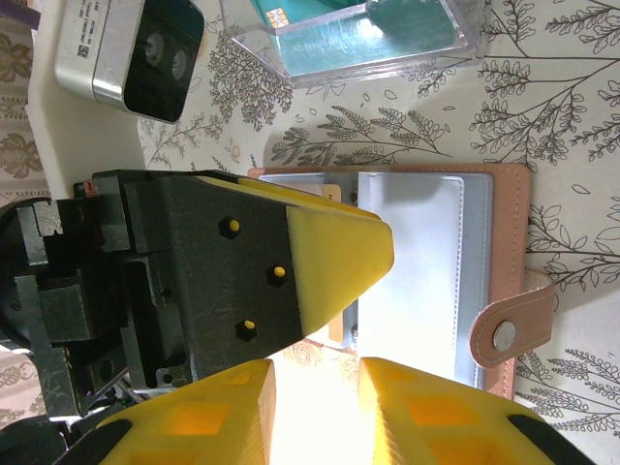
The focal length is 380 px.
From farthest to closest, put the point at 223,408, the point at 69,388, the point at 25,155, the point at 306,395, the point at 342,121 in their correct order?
the point at 25,155
the point at 306,395
the point at 342,121
the point at 69,388
the point at 223,408

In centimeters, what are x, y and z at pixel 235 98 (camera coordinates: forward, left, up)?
(24.7, 5.0, 8.8)

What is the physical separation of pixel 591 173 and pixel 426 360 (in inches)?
3.90

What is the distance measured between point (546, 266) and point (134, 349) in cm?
14.6

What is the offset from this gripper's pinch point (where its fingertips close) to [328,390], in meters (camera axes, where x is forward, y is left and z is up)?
(0.138, -0.009, -0.061)

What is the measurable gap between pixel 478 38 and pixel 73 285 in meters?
0.16

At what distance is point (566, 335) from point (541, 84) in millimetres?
94

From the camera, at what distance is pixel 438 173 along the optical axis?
0.513 feet

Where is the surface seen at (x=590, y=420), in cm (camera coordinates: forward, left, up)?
(14.1, -10.4, -7.1)

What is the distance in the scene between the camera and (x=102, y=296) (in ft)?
0.33

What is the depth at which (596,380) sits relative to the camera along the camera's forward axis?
0.451 ft

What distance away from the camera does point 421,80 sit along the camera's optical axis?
163 millimetres

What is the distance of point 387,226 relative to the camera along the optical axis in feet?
0.39

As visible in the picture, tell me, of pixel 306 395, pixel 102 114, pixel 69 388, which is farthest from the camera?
pixel 306 395

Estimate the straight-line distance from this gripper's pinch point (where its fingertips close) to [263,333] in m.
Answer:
0.02

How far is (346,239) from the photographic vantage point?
0.11 m

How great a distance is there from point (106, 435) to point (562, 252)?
0.15 meters

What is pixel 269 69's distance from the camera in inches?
8.67

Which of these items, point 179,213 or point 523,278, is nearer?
point 179,213

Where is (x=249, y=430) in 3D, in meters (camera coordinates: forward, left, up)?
(0.062, 0.010, -0.033)

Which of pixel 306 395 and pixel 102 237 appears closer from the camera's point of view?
pixel 102 237

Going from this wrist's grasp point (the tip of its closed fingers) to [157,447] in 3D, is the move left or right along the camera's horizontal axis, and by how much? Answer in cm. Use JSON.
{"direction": "left", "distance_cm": 2.5}

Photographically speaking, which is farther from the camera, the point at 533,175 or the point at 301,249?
the point at 533,175

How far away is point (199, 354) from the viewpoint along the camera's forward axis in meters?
0.10

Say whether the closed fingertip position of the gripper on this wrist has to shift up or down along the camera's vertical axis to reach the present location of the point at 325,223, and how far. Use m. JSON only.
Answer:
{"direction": "up", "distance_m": 0.038}

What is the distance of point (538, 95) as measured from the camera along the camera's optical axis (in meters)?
0.14

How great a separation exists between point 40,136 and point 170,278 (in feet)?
0.20
